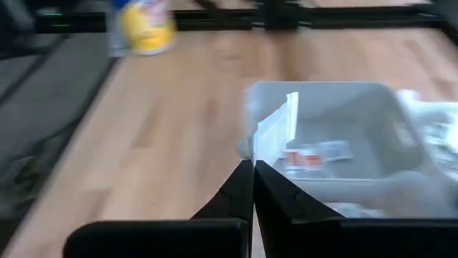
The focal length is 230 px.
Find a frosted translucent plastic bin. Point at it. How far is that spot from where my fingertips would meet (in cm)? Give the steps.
Where the fingertips would meet: pixel (255, 169), depth ~ 10.9 cm
Frosted translucent plastic bin: pixel (390, 179), depth ~ 23.4 cm
Forward = object depth - fingertip depth = 23.4 - 10.9 = 12.5 cm
Right of the fingertips ~ 14.9 cm
Down from the fingertips ~ 3.2 cm
Distance = sqrt(forward**2 + right**2 + down**2) = sqrt(12.5**2 + 14.9**2 + 3.2**2) = 19.7 cm
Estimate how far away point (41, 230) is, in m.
0.285
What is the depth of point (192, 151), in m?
0.351
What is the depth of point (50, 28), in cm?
59.1
